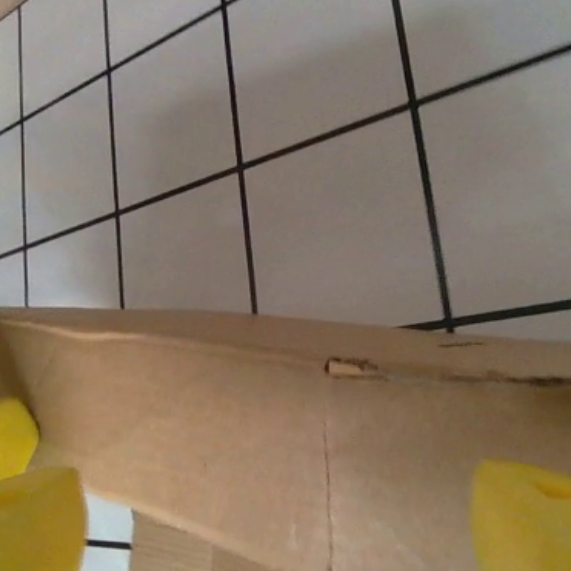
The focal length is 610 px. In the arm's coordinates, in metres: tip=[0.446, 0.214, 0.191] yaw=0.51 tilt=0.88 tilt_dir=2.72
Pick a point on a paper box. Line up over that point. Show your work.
Paper box: pixel (294, 459)
Going straight down, the gripper lands at: (359, 476)
Error right in the picture: about -0.012 m
Error up in the picture: about 0.002 m
Picture right, in the arm's axes = (cos(yaw), sin(yaw)) = (cos(0.51), sin(0.51)) = (0.873, 0.488)
Picture up, in the arm's axes = (-sin(yaw), cos(yaw)) = (-0.488, 0.873)
Move = error right * picture right + error up * picture up = -0.012 * (0.873, 0.488) + 0.002 * (-0.488, 0.873) = (-0.011, -0.004) m
Goal = tip + move = (0.446, 0.214) + (-0.011, -0.004) = (0.435, 0.210) m
Length of the move = sqrt((-0.011)^2 + (-0.004)^2) = 0.012 m
Lined up before the move (within 0.02 m)? 0.012 < 0.02, so yes
